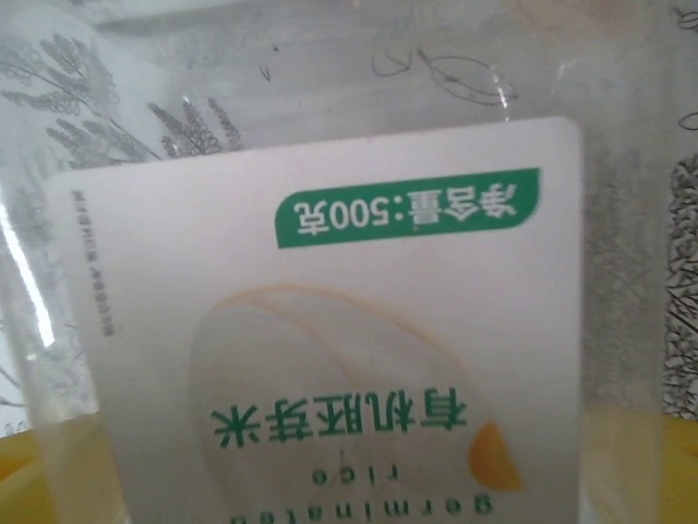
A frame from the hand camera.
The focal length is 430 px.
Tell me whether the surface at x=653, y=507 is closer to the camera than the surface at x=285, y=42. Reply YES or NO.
YES
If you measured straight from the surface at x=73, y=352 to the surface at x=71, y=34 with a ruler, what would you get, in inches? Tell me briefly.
My estimate is 3.0 inches.
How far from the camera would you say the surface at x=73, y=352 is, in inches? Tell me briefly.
I'd estimate 4.3 inches.
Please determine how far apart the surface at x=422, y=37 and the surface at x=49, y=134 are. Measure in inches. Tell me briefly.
Straight line: 3.5 inches.
